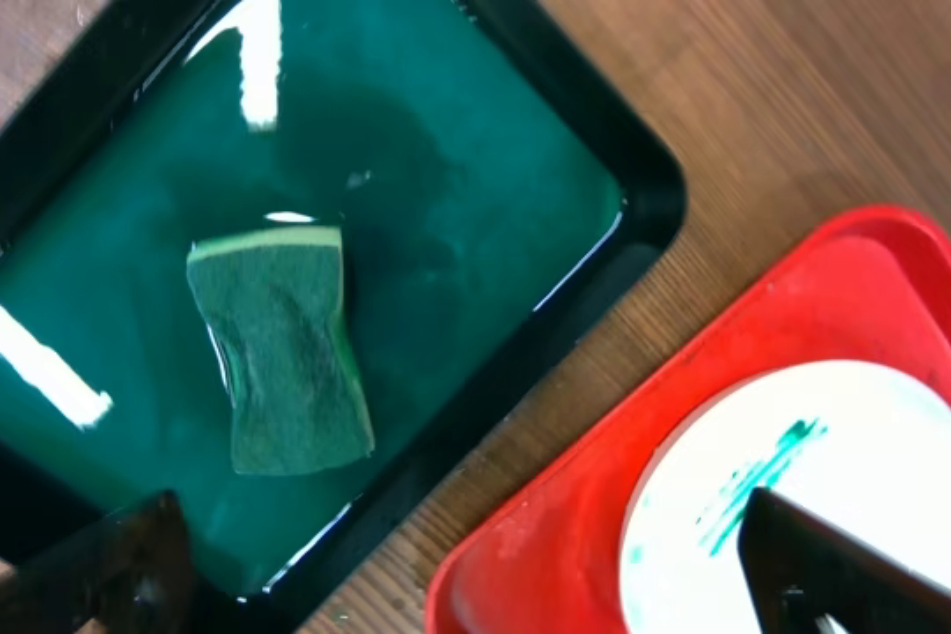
To extend this photo's scene beyond the sponge, continuing away from the gripper, should I add canvas on the left or right edge?
A. left
B. right
Answer:
A
Is the gripper's left side, from the camera's view, the side facing the sponge?
A. no
B. yes
Answer:
B
